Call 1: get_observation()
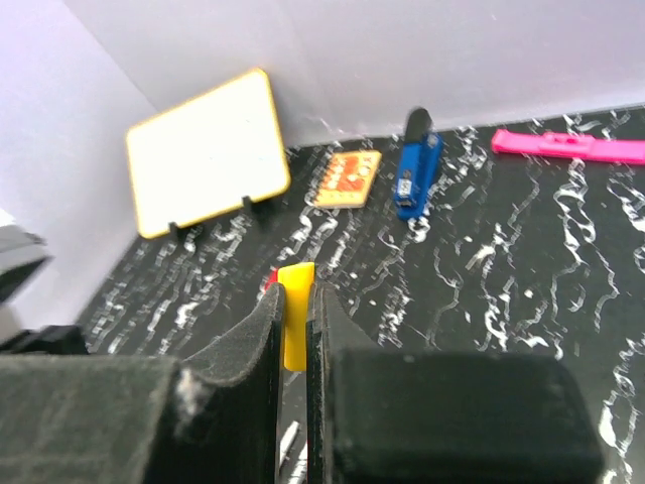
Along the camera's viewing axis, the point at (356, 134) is 656 millimetres out.
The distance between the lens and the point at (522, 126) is 502 millimetres.
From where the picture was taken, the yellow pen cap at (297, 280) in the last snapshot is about 143 millimetres away.
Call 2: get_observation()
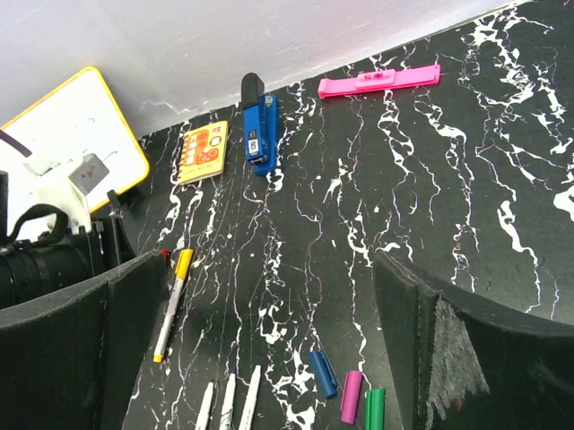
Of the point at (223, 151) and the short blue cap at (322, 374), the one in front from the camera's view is the short blue cap at (322, 374).
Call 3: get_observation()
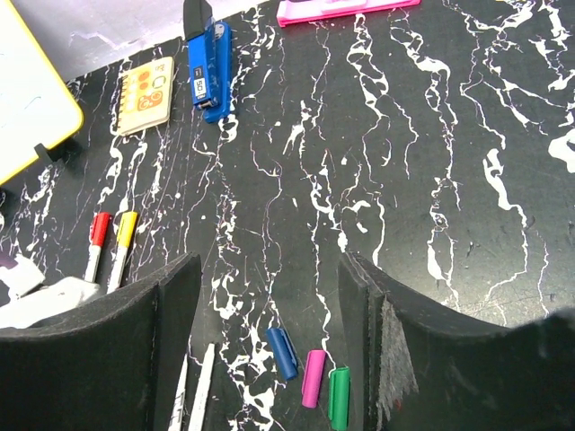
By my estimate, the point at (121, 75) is 518 millimetres from the camera.
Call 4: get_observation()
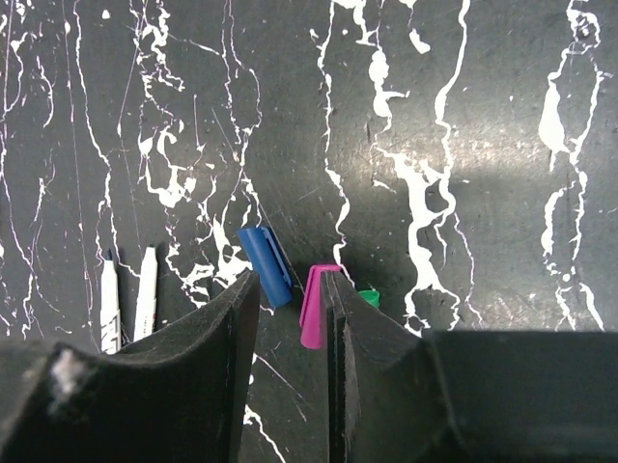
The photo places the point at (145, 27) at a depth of 197 millimetres.
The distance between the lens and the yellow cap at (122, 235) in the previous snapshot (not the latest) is 391 millimetres.
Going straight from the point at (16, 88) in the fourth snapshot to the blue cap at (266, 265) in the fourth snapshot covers 190 millimetres.
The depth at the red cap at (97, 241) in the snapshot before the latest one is 405 millimetres.
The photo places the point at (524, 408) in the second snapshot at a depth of 62 millimetres.
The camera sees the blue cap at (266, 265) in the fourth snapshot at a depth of 183 millimetres.
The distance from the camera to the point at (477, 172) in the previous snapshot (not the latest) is 280 millimetres.
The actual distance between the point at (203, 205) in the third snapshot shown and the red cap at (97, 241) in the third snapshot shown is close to 139 millimetres.
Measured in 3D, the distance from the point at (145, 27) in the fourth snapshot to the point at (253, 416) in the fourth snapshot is 215 millimetres.
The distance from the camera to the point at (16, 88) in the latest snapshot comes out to 224 millimetres.
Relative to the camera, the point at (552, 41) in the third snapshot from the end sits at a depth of 393 millimetres.
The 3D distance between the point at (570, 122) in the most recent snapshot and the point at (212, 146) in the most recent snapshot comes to 160 millimetres.
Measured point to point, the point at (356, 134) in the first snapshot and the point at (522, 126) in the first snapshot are 253 millimetres apart.
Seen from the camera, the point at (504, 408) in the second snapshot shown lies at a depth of 67 millimetres.
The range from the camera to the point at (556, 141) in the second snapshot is 338 millimetres.
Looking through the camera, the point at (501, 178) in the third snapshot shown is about 272 millimetres away.
